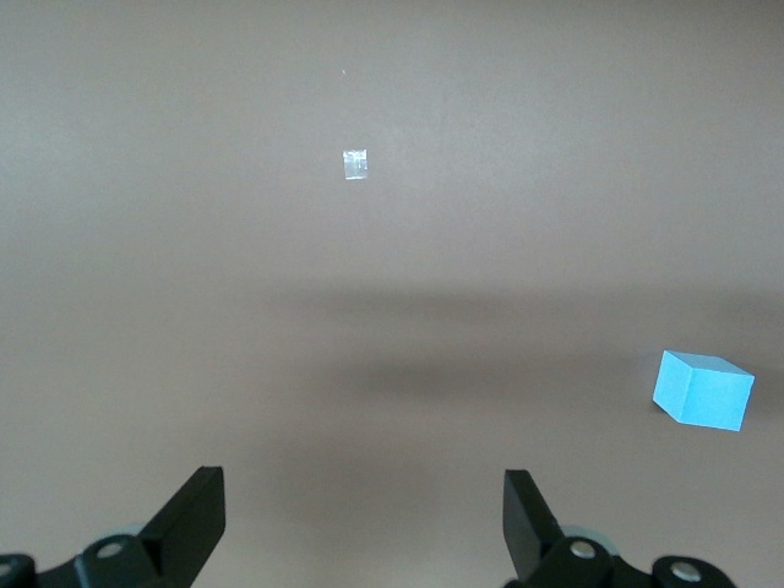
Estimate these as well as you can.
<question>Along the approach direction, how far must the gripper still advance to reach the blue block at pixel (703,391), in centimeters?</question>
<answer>approximately 30.7 cm</answer>
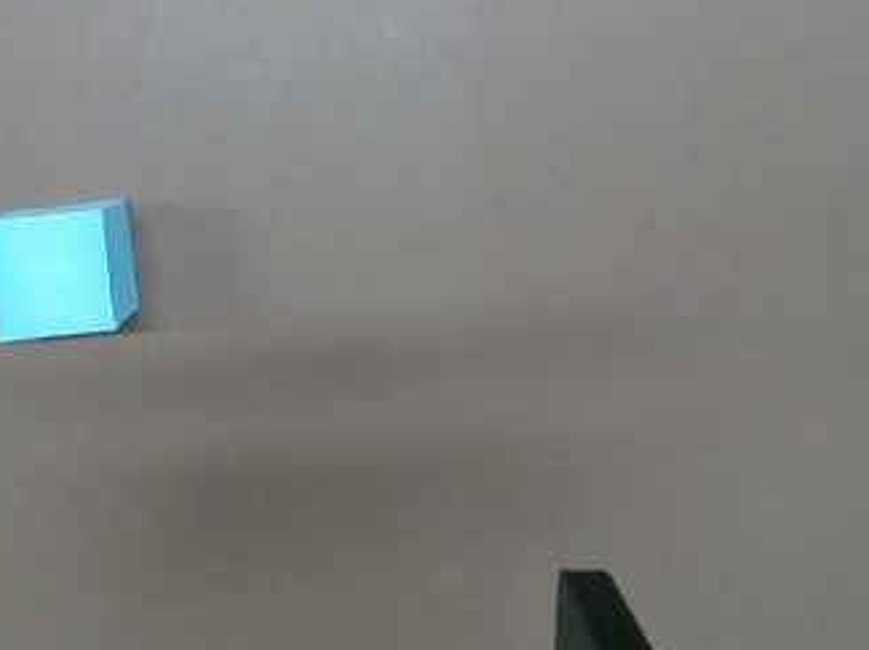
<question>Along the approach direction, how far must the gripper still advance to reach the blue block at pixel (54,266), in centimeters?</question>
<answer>approximately 33.1 cm</answer>
